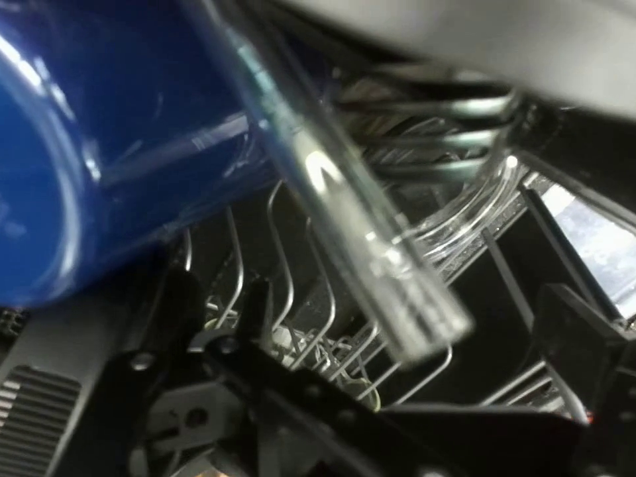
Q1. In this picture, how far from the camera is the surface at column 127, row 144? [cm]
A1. 8.6

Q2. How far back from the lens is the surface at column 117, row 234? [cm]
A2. 8.9

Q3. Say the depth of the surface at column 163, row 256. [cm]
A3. 13.8

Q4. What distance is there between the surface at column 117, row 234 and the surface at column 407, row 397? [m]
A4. 0.205

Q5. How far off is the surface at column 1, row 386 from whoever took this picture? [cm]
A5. 10.8

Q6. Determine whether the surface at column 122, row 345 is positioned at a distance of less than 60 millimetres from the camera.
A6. No.

